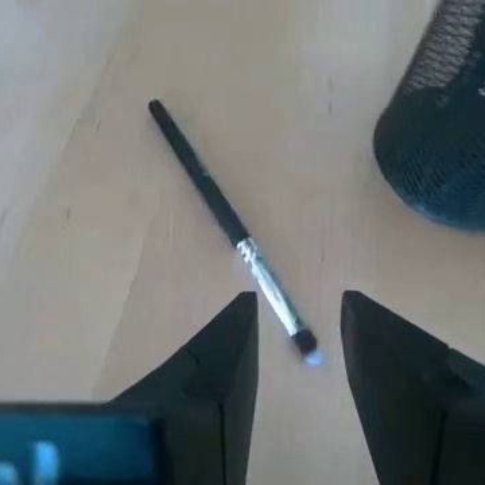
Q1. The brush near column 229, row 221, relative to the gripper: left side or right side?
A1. Left.

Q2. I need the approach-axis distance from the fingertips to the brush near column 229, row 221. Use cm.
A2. 7.4 cm.

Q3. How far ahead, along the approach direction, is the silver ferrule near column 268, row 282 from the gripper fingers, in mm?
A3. 58 mm.

